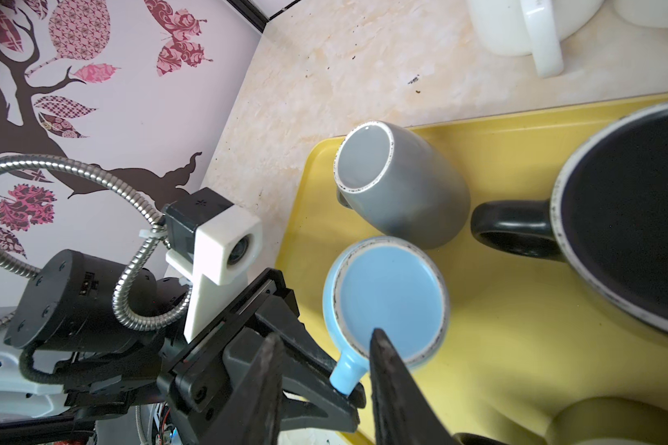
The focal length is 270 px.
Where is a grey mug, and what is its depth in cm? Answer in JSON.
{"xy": [399, 184], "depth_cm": 17.3}
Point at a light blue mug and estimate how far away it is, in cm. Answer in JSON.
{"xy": [385, 289], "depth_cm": 14.3}
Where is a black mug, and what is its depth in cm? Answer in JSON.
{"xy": [630, 219], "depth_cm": 10.0}
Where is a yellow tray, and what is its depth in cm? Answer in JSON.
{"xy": [538, 349], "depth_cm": 17.5}
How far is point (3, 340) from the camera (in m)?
0.181
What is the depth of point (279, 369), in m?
0.090
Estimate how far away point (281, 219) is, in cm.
41.4
